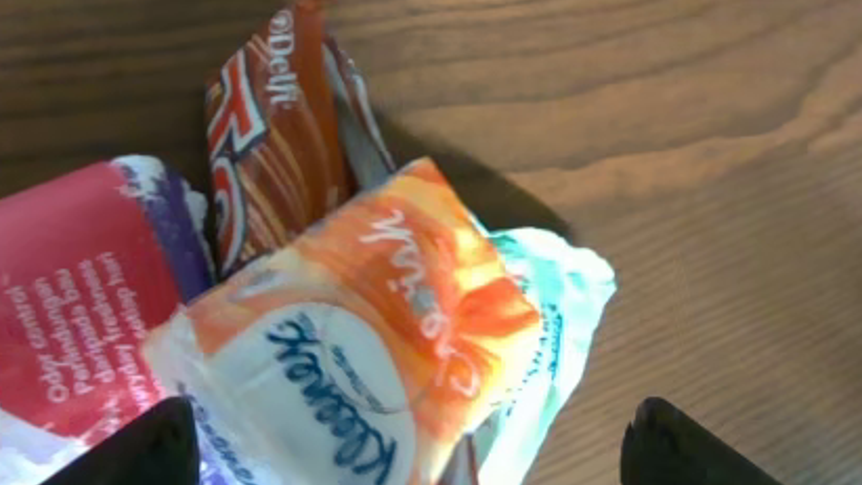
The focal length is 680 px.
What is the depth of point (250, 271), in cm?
11.6
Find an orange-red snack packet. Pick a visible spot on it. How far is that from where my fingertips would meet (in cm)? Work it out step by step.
Where the fingertips would meet: pixel (403, 436), depth ≈ 9.5 cm
Orange-red snack packet: pixel (347, 357), depth ≈ 11.1 cm
Forward = object depth - fingertip depth = 11.1 - 9.5 = 1.6 cm
Right of the fingertips ≈ -0.9 cm
Down from the fingertips ≈ -0.7 cm
Straight-line distance = √(forward² + right² + down²) = √(1.6² + (-0.9)² + (-0.7)²) = 2.0 cm
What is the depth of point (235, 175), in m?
0.151
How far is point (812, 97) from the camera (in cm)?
29.2
